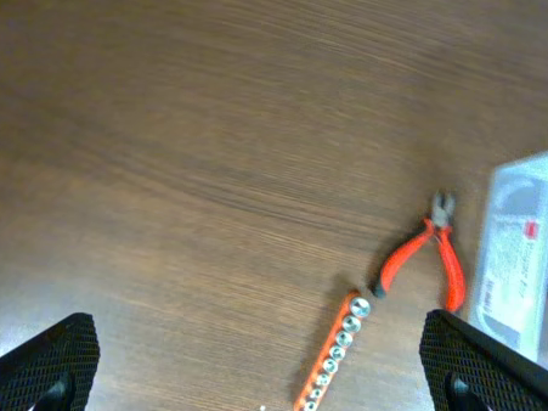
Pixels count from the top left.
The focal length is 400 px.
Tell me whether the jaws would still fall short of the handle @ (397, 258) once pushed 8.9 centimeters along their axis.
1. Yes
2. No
1.
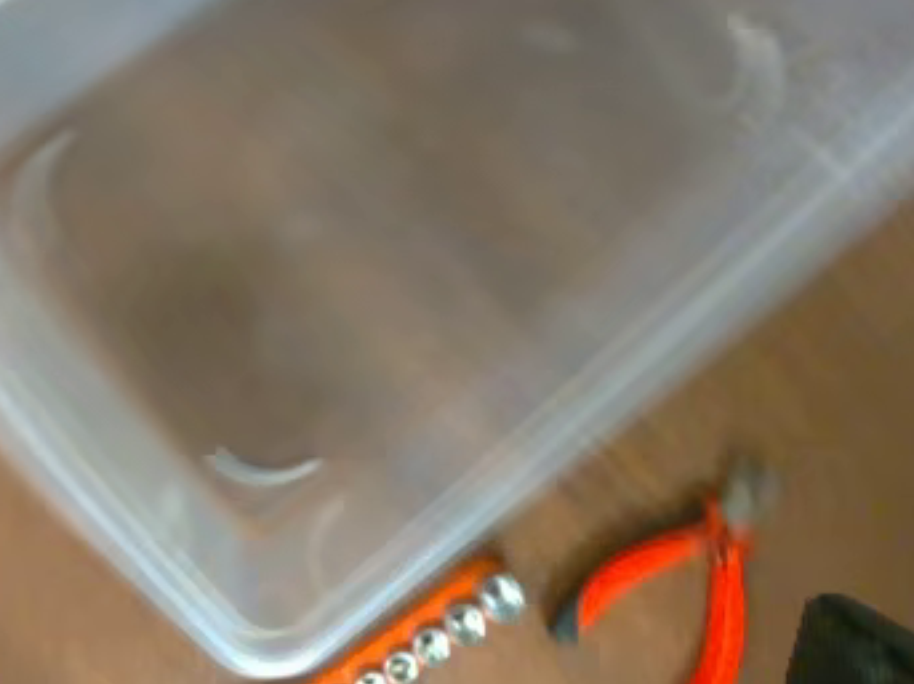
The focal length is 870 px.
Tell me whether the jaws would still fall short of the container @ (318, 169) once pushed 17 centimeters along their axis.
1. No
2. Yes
2.
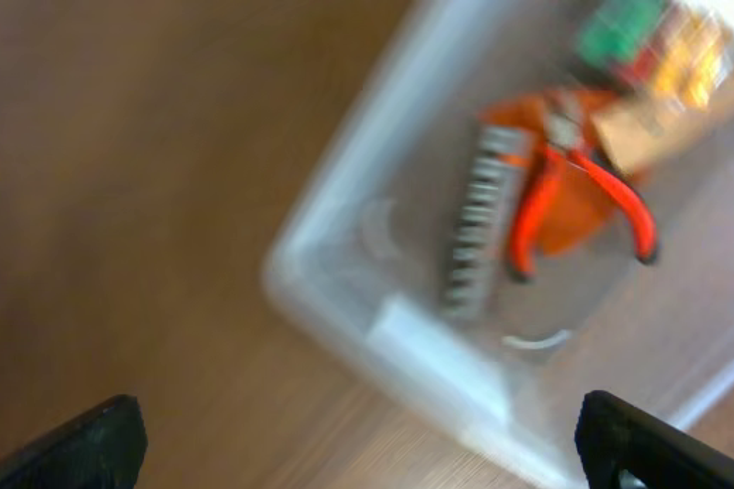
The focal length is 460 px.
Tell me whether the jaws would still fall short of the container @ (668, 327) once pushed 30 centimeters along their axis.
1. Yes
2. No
2.
